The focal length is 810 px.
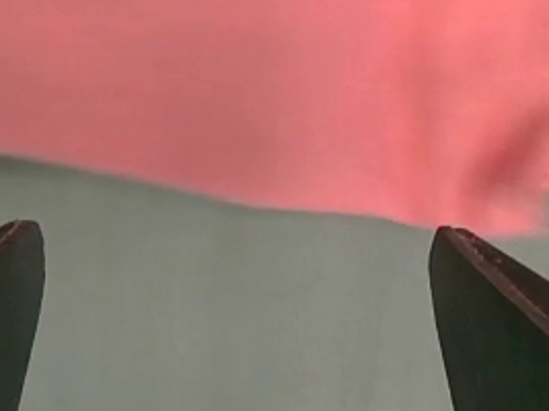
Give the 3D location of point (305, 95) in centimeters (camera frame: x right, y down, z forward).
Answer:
(0.9, -3.4, 24.5)

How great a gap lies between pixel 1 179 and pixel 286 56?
8.9 cm

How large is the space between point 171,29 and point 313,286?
10.5 centimetres

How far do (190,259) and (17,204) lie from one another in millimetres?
57

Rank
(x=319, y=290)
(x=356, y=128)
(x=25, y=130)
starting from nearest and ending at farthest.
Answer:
(x=25, y=130) < (x=356, y=128) < (x=319, y=290)

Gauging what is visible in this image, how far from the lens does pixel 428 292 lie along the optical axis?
0.306m

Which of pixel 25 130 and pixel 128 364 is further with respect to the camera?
pixel 128 364

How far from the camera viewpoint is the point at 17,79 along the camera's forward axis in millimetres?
204

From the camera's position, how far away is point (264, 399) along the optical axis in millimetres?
285

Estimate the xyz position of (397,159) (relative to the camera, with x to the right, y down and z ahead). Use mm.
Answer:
(41, -16, 269)

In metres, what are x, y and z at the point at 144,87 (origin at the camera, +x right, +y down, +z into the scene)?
(-0.036, -0.033, 0.221)

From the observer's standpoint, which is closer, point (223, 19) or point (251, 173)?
point (223, 19)

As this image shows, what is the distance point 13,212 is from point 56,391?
6.0 cm

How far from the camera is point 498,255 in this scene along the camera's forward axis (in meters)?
0.131

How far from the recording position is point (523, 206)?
0.305 metres

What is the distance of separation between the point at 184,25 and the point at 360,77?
61mm

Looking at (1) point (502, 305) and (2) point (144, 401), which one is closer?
(1) point (502, 305)

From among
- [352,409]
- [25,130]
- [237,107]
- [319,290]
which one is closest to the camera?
[25,130]

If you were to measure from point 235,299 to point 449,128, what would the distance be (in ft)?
0.301

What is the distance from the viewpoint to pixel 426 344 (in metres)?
0.315

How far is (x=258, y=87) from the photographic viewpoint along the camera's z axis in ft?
0.776

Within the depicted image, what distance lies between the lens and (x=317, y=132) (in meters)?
0.251

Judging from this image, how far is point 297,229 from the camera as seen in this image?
10.51 inches
